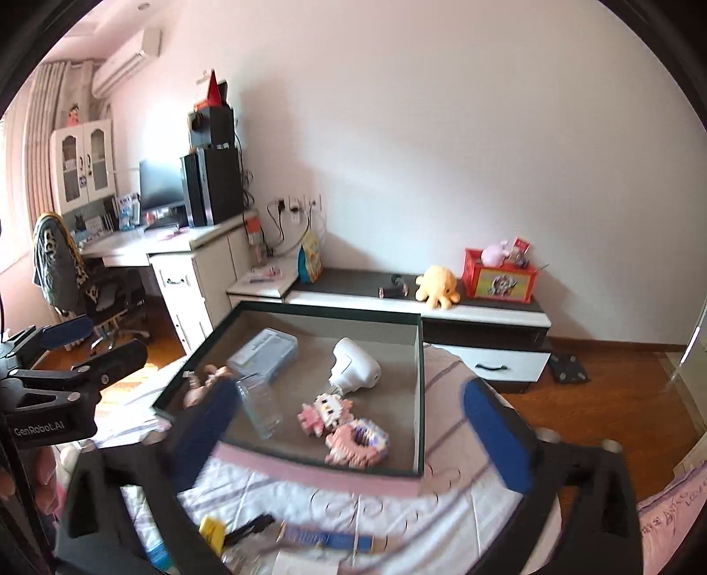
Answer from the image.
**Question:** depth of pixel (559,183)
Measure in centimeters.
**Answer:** 95.8

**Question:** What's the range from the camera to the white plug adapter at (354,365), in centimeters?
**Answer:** 30.4

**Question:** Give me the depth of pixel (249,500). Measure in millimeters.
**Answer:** 198

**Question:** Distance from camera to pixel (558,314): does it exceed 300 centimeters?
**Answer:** No.

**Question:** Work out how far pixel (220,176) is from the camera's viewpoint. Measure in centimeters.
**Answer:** 107.5

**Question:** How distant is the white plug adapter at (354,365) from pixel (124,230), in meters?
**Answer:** 2.217

